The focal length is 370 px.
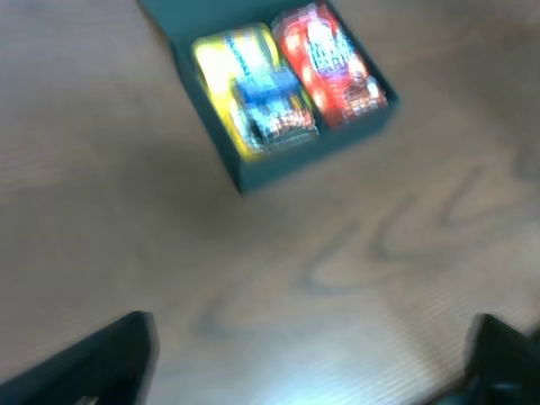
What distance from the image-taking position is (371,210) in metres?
0.43

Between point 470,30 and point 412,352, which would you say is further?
point 470,30

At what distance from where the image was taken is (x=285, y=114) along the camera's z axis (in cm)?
39.9

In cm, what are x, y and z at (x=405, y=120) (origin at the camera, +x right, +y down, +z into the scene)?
(18.5, -11.1, 48.1)

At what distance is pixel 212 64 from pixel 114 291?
0.27 metres

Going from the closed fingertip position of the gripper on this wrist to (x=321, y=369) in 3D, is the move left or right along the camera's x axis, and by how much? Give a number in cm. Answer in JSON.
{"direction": "right", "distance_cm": 4.5}

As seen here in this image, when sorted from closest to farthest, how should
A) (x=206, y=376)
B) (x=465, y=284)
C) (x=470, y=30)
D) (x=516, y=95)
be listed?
(x=206, y=376) < (x=465, y=284) < (x=516, y=95) < (x=470, y=30)

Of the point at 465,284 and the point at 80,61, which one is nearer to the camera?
the point at 465,284

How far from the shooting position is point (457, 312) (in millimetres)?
398

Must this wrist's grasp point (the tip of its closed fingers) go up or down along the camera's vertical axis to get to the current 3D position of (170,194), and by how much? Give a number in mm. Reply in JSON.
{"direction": "up", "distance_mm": 44}

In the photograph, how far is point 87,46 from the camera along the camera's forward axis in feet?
1.62

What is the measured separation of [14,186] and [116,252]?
13.7 centimetres

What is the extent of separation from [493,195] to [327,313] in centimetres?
27.0

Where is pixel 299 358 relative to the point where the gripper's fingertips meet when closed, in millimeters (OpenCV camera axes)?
(23, 128, 283)

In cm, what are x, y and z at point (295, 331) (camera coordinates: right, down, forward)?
(2.8, 13.7, 38.6)

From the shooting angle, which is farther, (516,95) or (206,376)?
(516,95)

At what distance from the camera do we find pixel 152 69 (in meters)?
0.49

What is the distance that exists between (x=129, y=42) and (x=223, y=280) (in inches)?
13.32

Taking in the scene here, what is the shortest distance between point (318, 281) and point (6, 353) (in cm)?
31.1

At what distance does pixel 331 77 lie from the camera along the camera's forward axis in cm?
40.0

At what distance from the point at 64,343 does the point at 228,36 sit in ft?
1.20

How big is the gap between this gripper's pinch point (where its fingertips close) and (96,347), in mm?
48

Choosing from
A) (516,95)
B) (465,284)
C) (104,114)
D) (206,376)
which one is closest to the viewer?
(206,376)

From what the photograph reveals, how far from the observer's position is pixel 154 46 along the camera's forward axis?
0.50 m

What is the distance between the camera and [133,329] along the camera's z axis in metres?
0.09

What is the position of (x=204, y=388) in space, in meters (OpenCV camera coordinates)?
(-0.064, 0.184, 0.366)

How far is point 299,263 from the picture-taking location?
0.41 metres
